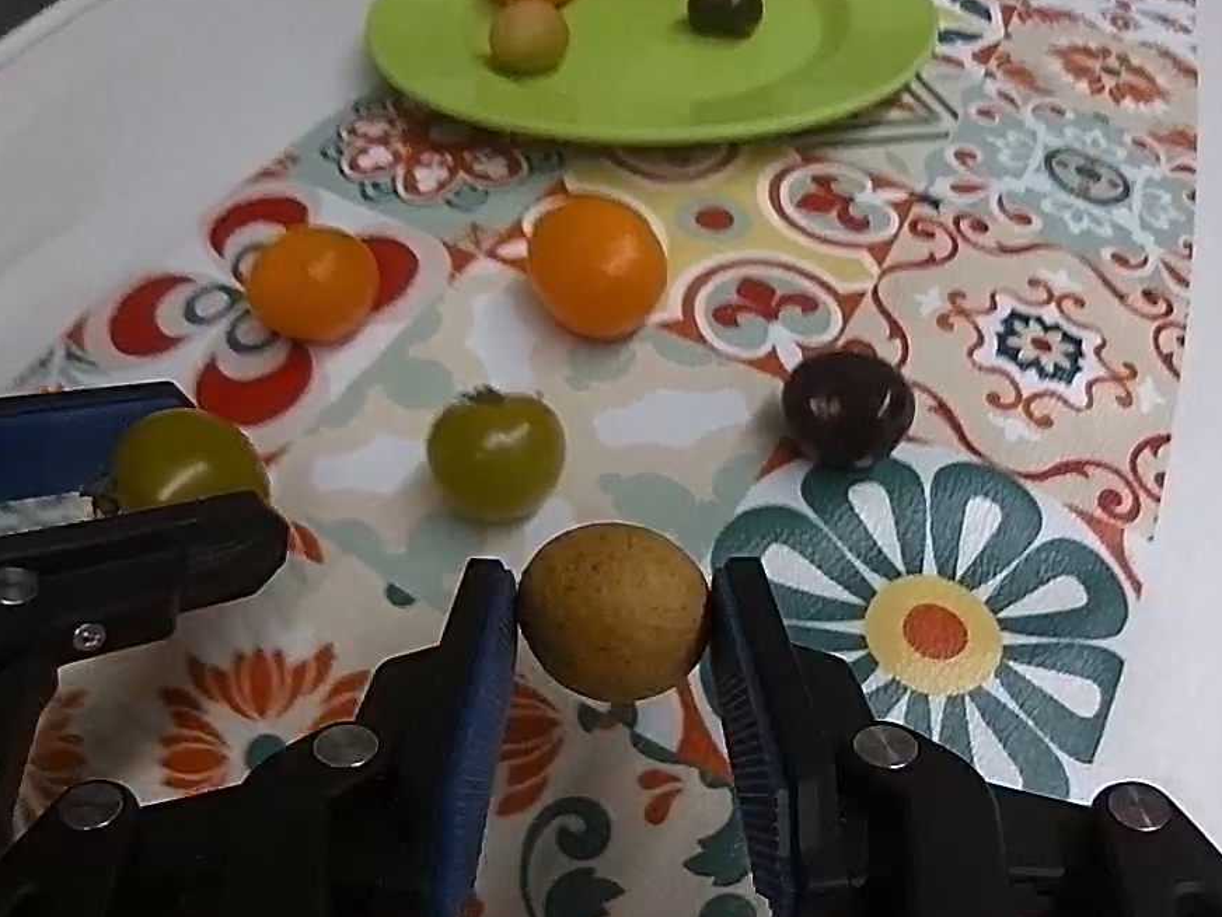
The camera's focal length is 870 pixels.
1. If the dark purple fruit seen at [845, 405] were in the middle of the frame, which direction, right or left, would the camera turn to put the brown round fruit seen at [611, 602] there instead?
Left.
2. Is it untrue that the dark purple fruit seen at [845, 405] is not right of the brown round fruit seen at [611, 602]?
Yes.
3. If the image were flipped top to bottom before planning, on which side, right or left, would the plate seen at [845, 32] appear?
Right.
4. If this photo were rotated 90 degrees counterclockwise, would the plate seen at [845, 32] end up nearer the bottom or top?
Top.
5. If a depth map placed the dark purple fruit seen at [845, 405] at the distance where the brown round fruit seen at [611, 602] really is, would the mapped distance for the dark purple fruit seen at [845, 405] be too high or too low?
Too low.
